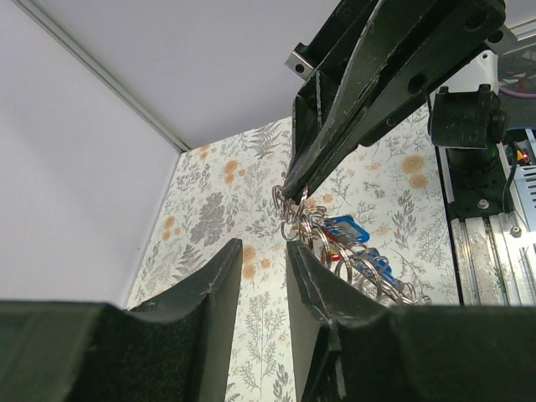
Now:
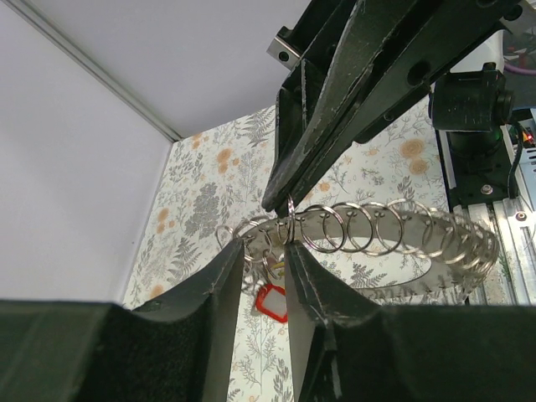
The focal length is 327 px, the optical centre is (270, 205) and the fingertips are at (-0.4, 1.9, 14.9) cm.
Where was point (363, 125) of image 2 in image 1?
[369, 126]
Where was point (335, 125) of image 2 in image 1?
[346, 125]
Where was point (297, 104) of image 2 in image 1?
[311, 109]
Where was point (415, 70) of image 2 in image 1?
[414, 81]
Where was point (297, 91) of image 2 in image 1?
[311, 99]
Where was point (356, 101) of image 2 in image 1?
[364, 106]
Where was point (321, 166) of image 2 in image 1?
[333, 159]
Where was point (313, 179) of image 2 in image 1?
[326, 171]
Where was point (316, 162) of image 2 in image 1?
[330, 157]
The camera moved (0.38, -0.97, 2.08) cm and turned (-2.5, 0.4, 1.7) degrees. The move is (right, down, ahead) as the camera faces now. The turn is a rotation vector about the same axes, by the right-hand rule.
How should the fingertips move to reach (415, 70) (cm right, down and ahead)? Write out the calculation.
Same point in image 1: (414, 81)
Lens distortion: too large to triangulate
Depth ≈ 12.9 cm
Right of the camera = (x − centre x) × depth ÷ focal length = (415 − 270) × 12.9 ÷ 327 = 5.7 cm
Down from the camera = (y − centre y) × depth ÷ focal length = (70 − 205) × 12.9 ÷ 327 = -5.3 cm
From the fingertips = (right, down, depth) − fingertips = (5.7, -5.3, 12.9) − (-0.4, 1.9, 14.9) = (6.1, -7.2, -2.0) cm
Between the fingers? no
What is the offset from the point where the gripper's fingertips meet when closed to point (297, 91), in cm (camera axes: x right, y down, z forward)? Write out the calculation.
Same point in image 1: (311, 99)
Lens distortion: small
Without the rotation = (311, 99) rotated by (2.5, -0.4, -1.7) degrees = (306, 82)
Shift in x = 306 − 297 = 9 px, too small to triangulate
Depth ≈ 17.8 cm
Right of the camera = (x − centre x) × depth ÷ focal length = (297 − 270) × 17.8 ÷ 327 = 1.5 cm
Down from the camera = (y − centre y) × depth ÷ focal length = (91 − 205) × 17.8 ÷ 327 = -6.2 cm
From the fingertips = (right, down, depth) − fingertips = (1.5, -6.2, 17.8) − (-0.4, 1.9, 14.9) = (1.9, -8.1, 2.9) cm
Between the fingers? no
